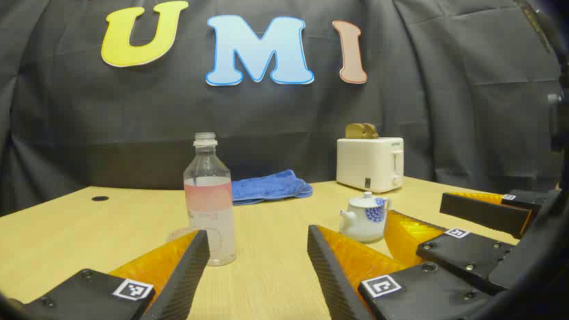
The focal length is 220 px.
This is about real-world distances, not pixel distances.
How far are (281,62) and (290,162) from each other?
0.382 m

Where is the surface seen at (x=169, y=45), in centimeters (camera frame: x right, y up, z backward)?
(-38.5, 44.3, -57.7)

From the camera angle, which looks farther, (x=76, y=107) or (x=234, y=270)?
(x=76, y=107)

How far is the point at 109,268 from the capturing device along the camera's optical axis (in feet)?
0.675

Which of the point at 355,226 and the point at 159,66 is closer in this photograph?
the point at 355,226

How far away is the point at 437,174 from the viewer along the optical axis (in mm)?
658

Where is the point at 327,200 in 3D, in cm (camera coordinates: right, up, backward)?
(11.6, -12.2, -56.5)

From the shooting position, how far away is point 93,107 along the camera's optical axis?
0.545 m

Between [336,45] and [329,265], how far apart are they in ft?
2.776

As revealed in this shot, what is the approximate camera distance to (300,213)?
1.597 feet

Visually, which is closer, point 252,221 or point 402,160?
point 252,221

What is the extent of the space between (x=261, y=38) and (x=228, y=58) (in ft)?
0.480

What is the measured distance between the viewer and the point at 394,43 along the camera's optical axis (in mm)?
768

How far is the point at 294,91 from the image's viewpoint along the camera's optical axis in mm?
695

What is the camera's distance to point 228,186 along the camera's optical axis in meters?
0.279

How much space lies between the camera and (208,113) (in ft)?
2.106

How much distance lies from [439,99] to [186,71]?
88.1 centimetres
